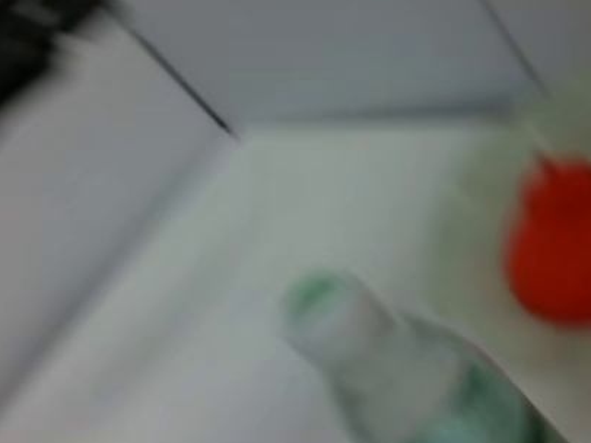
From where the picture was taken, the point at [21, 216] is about 31.8 inches away.
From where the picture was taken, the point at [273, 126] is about 33.5 inches away.
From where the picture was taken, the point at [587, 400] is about 16.7 inches away.
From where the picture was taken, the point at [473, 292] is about 18.8 inches away.
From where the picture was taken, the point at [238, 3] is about 28.3 inches away.
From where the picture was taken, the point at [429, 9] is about 23.5 inches away.
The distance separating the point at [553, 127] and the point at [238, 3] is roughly 12.1 inches.
